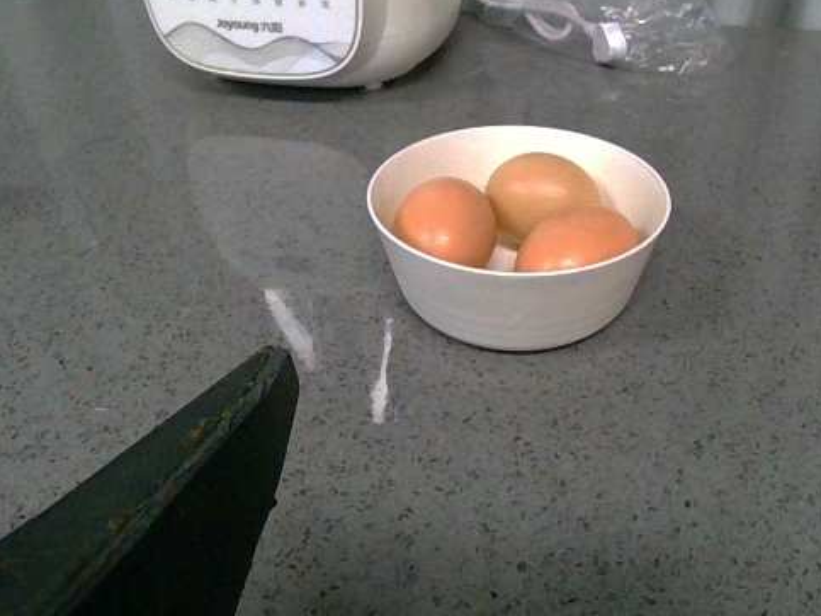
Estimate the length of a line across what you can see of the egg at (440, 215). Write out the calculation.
True span ≈ 4.1 cm
Edge pixels: (399, 202), (496, 234)
Span in pixels = sqrt((496 - 399)^2 + (234 - 202)^2) = 102 px
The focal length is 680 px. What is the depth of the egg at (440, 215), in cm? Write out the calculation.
Depth = focal length * true span / span in pixels = 680 * 4.1 / 102 = 27.3 cm
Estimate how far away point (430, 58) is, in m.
0.562
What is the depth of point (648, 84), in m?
0.518
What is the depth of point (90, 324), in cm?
26.5
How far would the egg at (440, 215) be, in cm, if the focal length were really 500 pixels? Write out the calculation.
Depth = focal length * true span / span in pixels = 500 * 4.1 / 102 = 20.1 cm
